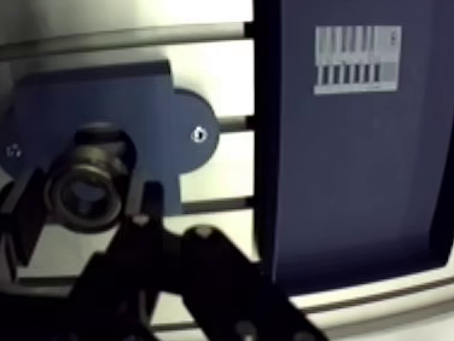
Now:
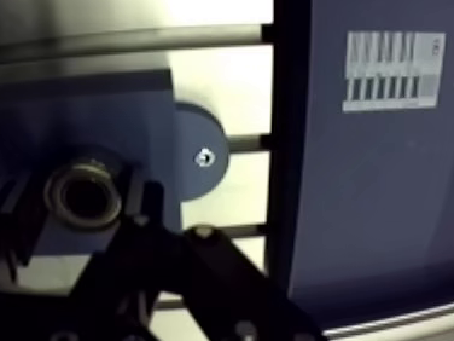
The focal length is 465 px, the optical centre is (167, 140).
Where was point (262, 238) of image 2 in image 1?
[250, 211]
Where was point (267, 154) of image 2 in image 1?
[252, 133]
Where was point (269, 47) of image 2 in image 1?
[251, 41]
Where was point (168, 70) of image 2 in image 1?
[167, 62]
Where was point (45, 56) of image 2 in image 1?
[64, 50]
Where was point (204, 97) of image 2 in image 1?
[197, 84]
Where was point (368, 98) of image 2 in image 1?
[336, 83]
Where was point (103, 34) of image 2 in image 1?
[113, 32]
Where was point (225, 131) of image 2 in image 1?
[215, 113]
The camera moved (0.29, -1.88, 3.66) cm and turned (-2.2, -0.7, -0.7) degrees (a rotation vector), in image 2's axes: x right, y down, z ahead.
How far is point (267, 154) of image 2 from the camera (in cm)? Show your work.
In image 1: (252, 133)
Lens distortion: small
Without the rotation = (252, 133) rotated by (2.2, 0.7, 0.7) degrees = (258, 116)
Parallax in y = 116 - 154 = -38 px
Pixels from centre = 116 - 140 = -24 px
Depth = (focal length * move down - pixels from centre * move ahead) / parallax = (465 * (-1.88) - (-24) * 3.66) / (-38) = (-874.2 - (-87.84)) / (-38) = -786.36 / (-38) = 20.7 cm
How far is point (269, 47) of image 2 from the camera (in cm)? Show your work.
In image 1: (251, 41)
Lens distortion: small
Without the rotation = (251, 41) rotated by (2.2, 0.7, 0.7) degrees = (259, 23)
Parallax in y = 23 - 47 = -24 px
Pixels from centre = 23 - 140 = -117 px
Depth = (focal length * move down - pixels from centre * move ahead) / parallax = (465 * (-1.88) - (-117) * 3.66) / (-24) = (-874.2 - (-428.22)) / (-24) = -445.98 / (-24) = 18.6 cm
